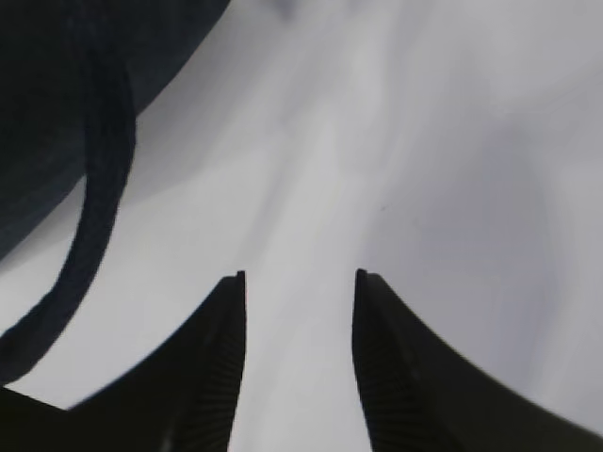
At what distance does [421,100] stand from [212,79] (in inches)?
5.26

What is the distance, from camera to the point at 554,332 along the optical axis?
1.077ft

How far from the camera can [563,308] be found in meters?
0.33

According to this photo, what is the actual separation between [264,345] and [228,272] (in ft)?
0.18

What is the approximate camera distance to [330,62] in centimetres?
29.1

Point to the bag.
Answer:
(106, 132)

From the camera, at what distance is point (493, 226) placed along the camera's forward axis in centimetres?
31.5

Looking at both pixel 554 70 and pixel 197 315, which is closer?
pixel 197 315

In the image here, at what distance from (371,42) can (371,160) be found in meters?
0.07

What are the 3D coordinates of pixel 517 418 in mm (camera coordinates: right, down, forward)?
(29, 28, 62)

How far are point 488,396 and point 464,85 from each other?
269mm

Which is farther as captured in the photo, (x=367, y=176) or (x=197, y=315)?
(x=367, y=176)

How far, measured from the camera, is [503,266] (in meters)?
0.32

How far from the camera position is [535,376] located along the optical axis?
33.0 centimetres

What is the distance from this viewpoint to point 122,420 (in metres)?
0.06

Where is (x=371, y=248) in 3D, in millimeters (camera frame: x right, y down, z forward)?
(45, 26, 307)

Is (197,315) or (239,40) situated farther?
(239,40)

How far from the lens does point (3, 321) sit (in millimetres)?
283
